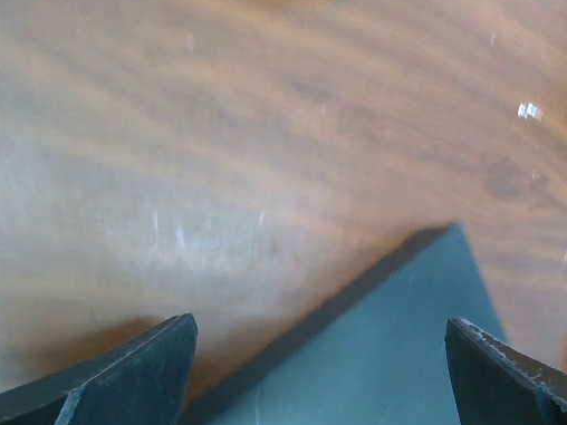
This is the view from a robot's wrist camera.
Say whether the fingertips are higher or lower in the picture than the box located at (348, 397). higher
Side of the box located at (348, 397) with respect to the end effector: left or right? right
